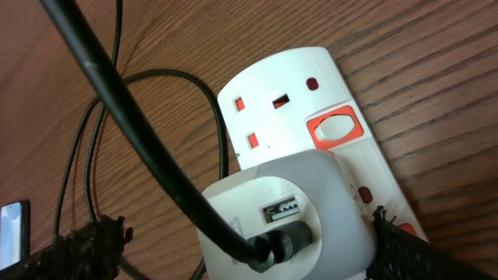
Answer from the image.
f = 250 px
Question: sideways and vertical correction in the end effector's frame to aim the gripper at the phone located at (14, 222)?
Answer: 30.6cm to the left, 16.5cm down

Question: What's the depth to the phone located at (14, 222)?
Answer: 32.9cm

